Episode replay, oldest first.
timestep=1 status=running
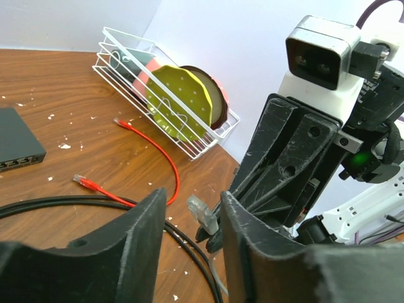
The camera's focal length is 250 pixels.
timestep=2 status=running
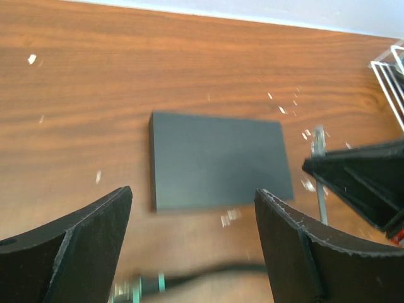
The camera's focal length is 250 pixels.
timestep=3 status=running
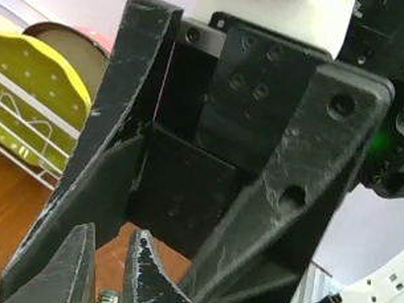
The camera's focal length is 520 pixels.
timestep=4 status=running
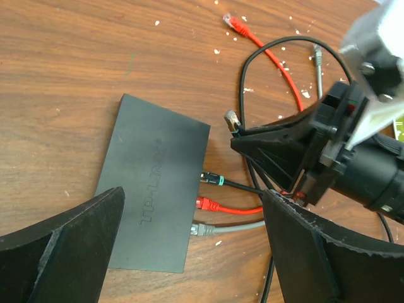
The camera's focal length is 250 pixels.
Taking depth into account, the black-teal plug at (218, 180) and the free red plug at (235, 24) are 21.9 cm apart.
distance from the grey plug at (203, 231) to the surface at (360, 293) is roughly 22.3 cm
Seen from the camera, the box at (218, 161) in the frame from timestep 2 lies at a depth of 25.8 cm.
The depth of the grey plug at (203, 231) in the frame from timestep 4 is 27.2 cm.
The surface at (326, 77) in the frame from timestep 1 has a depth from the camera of 17.2 cm.
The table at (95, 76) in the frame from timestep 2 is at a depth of 26.1 cm.
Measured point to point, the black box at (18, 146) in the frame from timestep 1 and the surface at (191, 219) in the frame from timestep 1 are 32.8 cm apart.
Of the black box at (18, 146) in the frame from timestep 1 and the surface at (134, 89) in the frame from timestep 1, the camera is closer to the black box at (18, 146) in the frame from timestep 1.
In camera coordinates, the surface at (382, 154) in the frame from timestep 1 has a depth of 26.9 cm.
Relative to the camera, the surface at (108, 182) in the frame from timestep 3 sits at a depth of 19.2 cm.
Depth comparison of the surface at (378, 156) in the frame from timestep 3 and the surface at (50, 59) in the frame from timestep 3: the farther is the surface at (50, 59) in the frame from timestep 3.
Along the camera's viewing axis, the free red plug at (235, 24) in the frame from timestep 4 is 33.9 cm out.
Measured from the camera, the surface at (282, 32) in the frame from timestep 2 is 40.5 cm away.
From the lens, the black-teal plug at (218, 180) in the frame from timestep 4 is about 28.4 cm away.
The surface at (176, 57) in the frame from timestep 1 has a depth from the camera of 86.5 cm.
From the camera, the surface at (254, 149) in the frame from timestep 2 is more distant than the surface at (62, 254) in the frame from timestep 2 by 20.4 cm.
